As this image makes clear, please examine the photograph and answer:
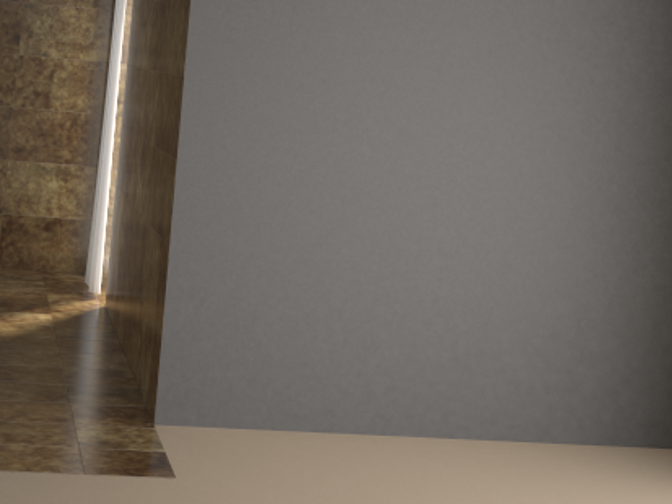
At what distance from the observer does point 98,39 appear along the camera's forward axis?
31.5 feet

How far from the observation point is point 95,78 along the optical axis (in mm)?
9646

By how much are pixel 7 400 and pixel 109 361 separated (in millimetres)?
999

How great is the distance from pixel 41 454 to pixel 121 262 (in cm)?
247

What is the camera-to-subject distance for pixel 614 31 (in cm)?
641

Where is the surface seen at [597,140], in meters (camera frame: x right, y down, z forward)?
(1.16, -0.50, 6.45)

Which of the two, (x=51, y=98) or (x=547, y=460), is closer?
(x=547, y=460)

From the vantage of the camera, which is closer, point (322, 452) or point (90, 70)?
point (322, 452)

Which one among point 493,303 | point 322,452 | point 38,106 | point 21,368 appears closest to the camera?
point 322,452

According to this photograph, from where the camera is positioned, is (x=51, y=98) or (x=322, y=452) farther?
(x=51, y=98)

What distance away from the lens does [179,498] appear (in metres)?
5.24

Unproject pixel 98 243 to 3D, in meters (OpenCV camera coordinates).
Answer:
(-1.47, -0.05, 8.93)

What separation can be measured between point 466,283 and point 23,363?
2.17 metres

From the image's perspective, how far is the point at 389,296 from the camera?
249 inches

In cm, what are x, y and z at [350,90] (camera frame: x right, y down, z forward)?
(7, -68, 616)

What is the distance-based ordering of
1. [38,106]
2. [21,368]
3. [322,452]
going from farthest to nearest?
1. [38,106]
2. [21,368]
3. [322,452]

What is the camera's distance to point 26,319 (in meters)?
8.05

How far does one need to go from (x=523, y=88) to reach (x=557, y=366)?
3.93 feet

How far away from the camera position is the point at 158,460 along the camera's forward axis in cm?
565

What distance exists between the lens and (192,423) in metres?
6.19

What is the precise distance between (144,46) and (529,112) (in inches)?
91.5

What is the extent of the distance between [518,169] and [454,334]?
752 millimetres

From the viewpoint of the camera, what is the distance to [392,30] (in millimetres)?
6164
